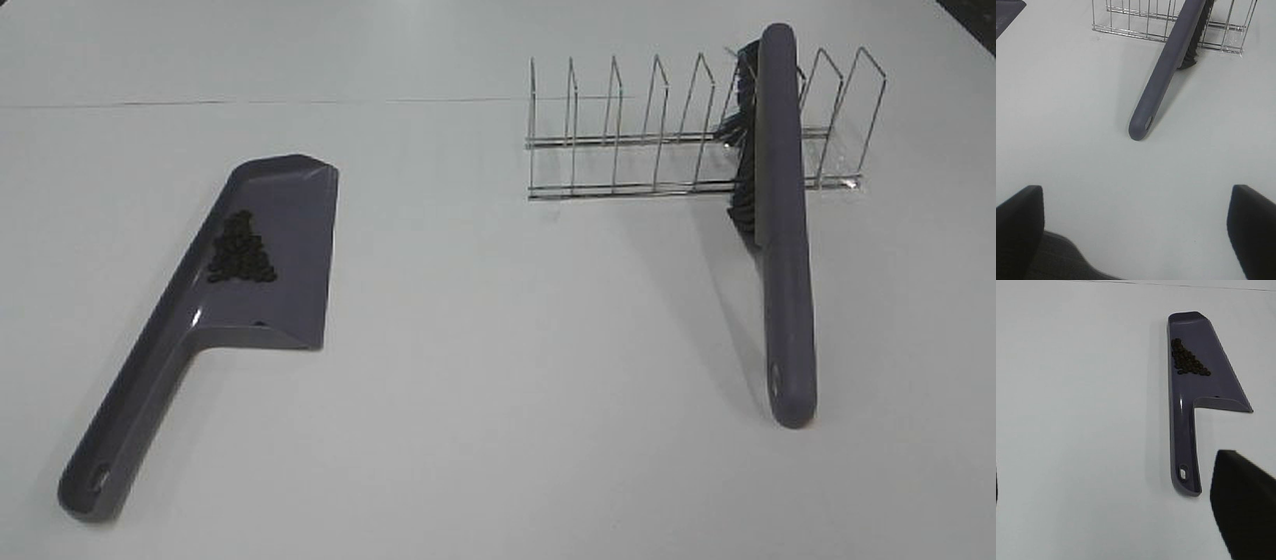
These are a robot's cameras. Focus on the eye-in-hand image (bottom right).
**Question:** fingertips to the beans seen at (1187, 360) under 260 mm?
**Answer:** No.

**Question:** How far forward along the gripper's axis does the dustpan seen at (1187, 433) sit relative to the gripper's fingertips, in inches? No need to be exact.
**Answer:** 11 in.

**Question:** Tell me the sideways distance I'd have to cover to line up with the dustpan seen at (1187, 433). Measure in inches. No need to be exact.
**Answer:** 4 in to the right.

